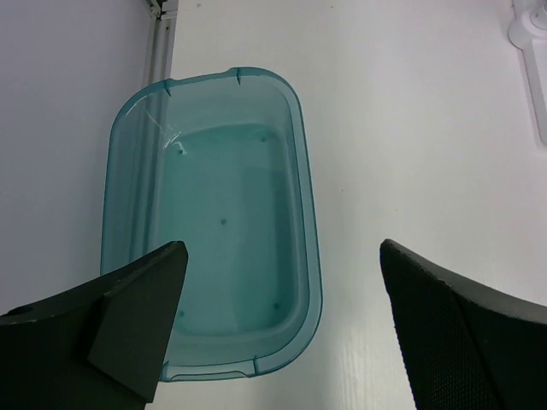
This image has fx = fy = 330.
Give me the range from the camera to point 41,314. In metres, please. Answer: 0.069 metres
Range to point 432,214? In metres, please. Answer: 0.428 metres
Let me check the distance from point 40,308 to point 432,214. In metres, please. Answer: 0.435 metres
